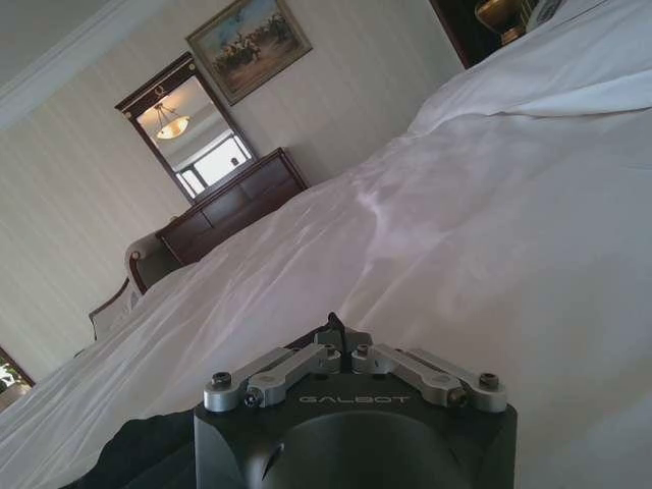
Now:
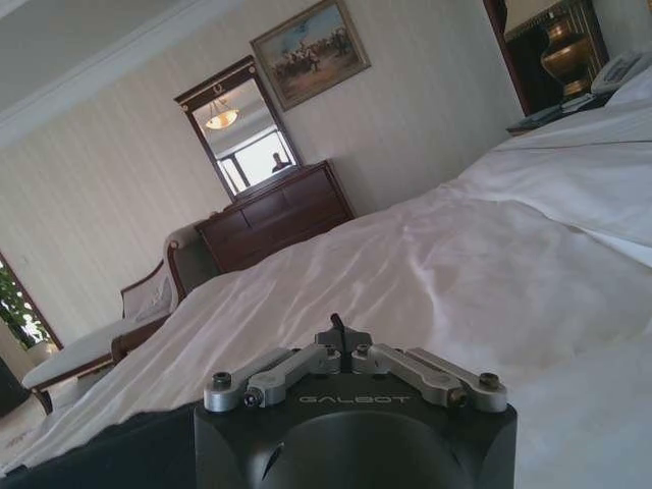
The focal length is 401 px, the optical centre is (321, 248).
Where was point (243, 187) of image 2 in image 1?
[202, 190]
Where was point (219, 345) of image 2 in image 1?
[165, 317]
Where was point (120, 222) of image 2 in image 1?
[77, 243]
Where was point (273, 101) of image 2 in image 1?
[219, 96]
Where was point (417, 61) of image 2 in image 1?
[357, 38]
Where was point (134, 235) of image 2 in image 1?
[95, 255]
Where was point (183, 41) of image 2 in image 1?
[116, 45]
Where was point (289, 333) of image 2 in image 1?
[233, 284]
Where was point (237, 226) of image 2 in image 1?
[200, 228]
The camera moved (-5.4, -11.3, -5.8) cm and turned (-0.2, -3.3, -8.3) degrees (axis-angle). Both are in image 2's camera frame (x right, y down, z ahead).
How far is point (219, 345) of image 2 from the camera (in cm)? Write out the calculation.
In image 1: (165, 317)
Lens distortion: small
Without the rotation = (165, 317) rotated by (0.2, 3.3, 8.3) degrees = (183, 293)
Parallax in y = 293 - 345 = -52 px
Pixels from centre = 293 - 248 = 45 px
Depth = (focal length * move down - pixels from centre * move ahead) / parallax = (401 * (-11.3) - 45 * (-5.8)) / (-52) = (-4531.3 - (-261)) / (-52) = -4270.3 / (-52) = 82.1 cm
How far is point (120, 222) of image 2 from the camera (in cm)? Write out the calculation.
In image 1: (77, 243)
Lens distortion: small
Without the rotation = (77, 243) rotated by (0.2, 3.3, 8.3) degrees = (111, 209)
Parallax in y = 209 - 222 = -13 px
Pixels from centre = 209 - 248 = -39 px
Depth = (focal length * move down - pixels from centre * move ahead) / parallax = (401 * (-11.3) - (-39) * (-5.8)) / (-13) = (-4531.3 - 226.2) / (-13) = -4757.5 / (-13) = 366.0 cm
